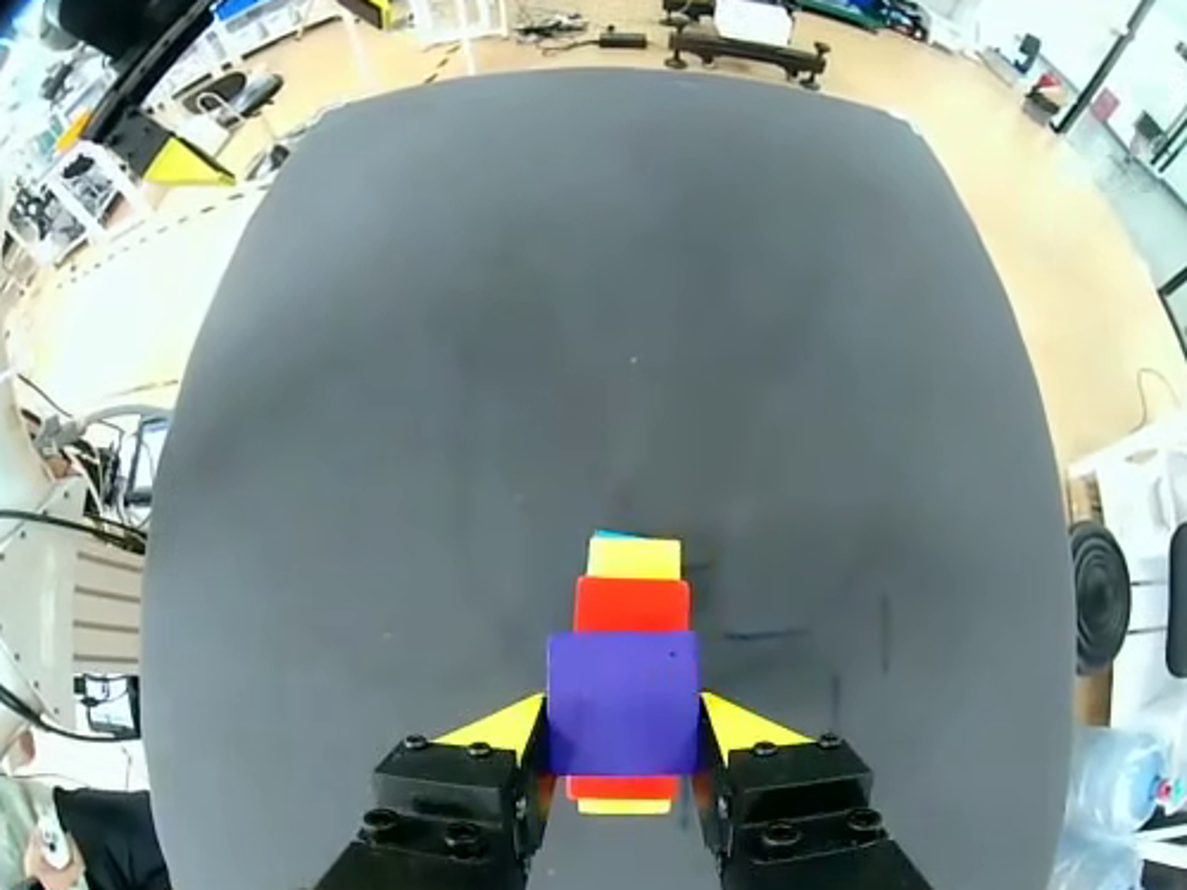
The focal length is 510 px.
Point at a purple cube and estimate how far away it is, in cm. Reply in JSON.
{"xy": [622, 688], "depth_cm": 9.6}
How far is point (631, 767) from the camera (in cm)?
8.7
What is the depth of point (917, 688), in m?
0.245
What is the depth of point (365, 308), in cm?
28.0
